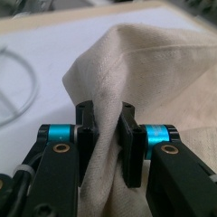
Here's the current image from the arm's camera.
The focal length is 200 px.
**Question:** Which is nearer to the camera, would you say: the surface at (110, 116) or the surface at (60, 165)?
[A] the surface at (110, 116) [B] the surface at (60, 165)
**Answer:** [B] the surface at (60, 165)

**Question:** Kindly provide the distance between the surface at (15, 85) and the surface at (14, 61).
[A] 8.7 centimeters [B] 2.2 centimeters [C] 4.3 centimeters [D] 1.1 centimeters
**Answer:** [C] 4.3 centimeters

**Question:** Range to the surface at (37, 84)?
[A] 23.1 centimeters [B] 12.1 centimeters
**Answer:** [A] 23.1 centimeters

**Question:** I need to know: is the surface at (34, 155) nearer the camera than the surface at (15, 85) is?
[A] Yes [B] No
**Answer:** [A] Yes

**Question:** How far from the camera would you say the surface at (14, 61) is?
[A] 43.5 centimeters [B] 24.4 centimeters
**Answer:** [B] 24.4 centimeters

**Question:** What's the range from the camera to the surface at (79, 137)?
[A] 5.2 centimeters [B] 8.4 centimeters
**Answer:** [B] 8.4 centimeters

